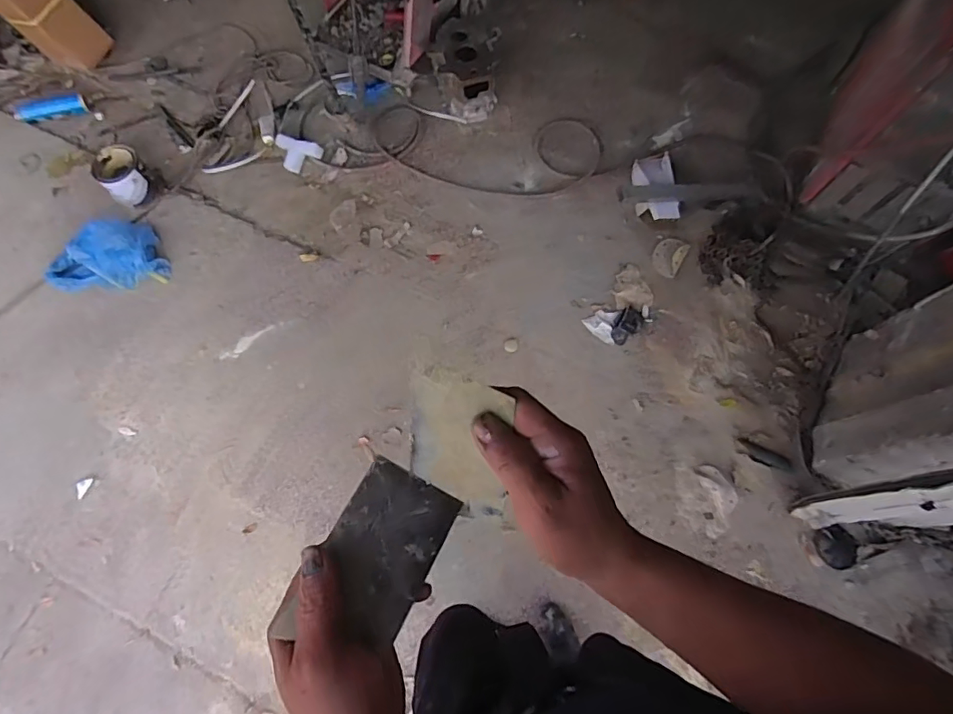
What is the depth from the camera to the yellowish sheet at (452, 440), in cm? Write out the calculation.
Opposite edges: (473, 380), (473, 514)
Actual size across the line of sight ≈ 9.6 cm
Apparent size = 514 - 380 = 134 px
Focal length ≈ 510 px
Depth = focal length × actual size / apparent size = 510 × 9.6 / 134 = 36.5 cm
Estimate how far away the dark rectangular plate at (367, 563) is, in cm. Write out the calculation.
Opposite edges: (393, 462), (287, 641)
Actual size across the line of sight ≈ 14.6 cm
Apparent size = √((393 - 287)² + (641 - 462)²) = 208 px
Depth = focal length × actual size / apparent size = 510 × 14.6 / 208 = 35.8 cm
